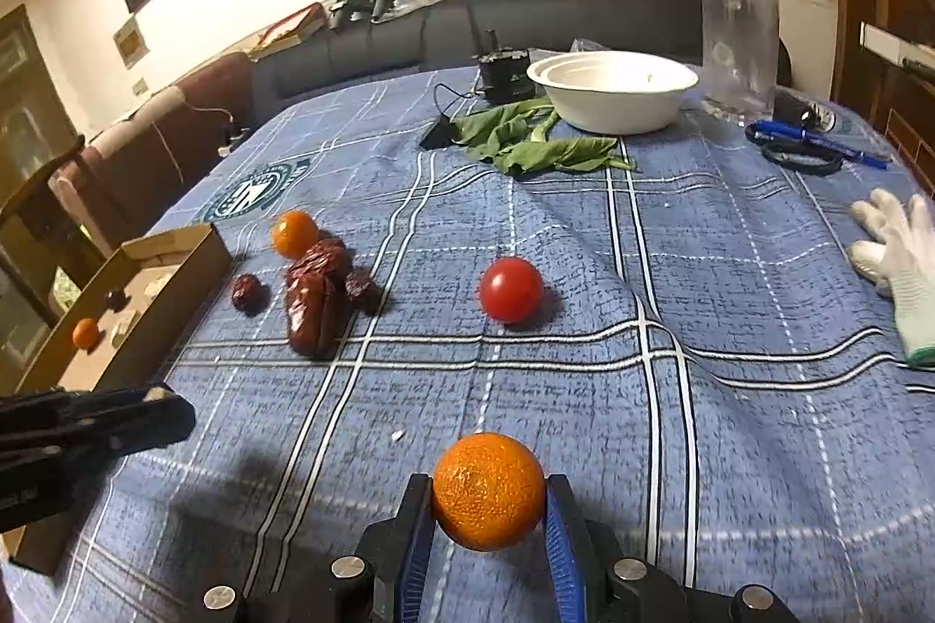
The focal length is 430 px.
- Of the blue checked cloth at (x=722, y=396) and the white bowl at (x=604, y=92), which lies nearer to the camera?
[A] the blue checked cloth [B] the white bowl
- A
- please estimate depth for the orange at (x=487, y=484)
[A] 3.8 cm [B] 6.3 cm [C] 10.5 cm
- C
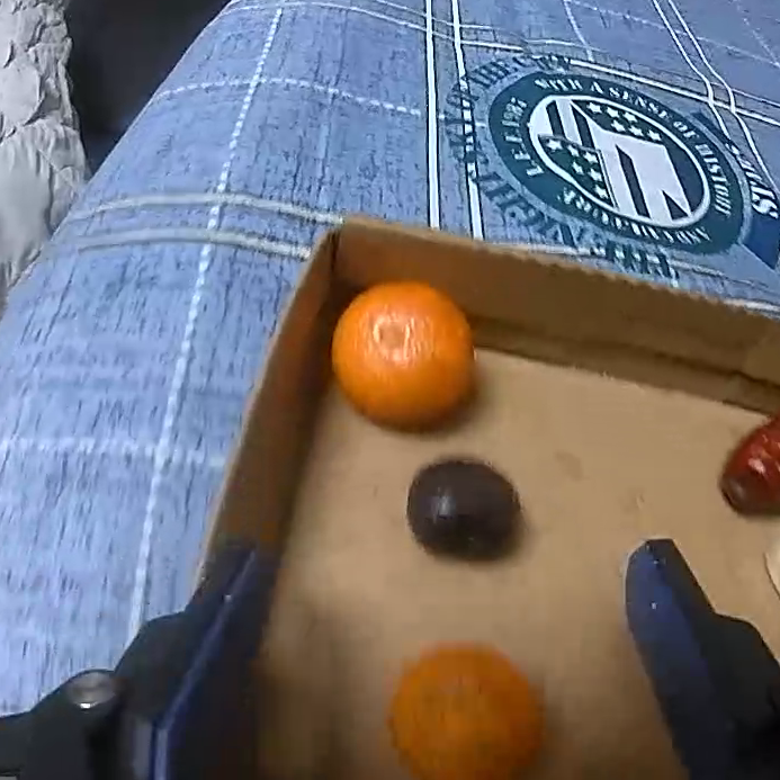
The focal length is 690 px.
- Of the smooth orange at (x=402, y=344) and the cardboard box at (x=615, y=395), which lies nearer to the camera?
[A] the smooth orange [B] the cardboard box
- A
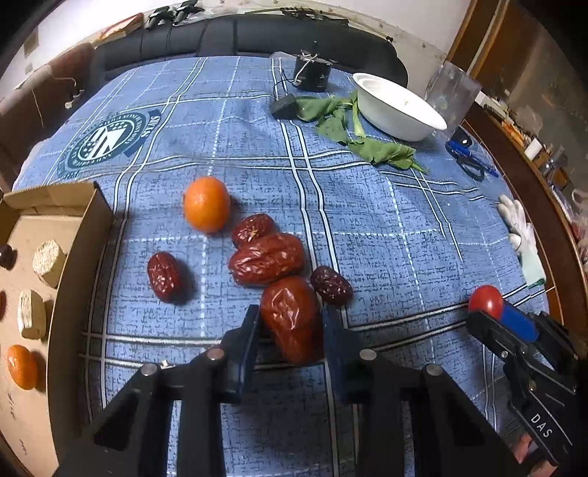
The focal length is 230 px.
- Of the white bowl at (x=393, y=108) and the large red date at (x=289, y=305), which lies nearer to the camera?
[A] the white bowl [B] the large red date
- B
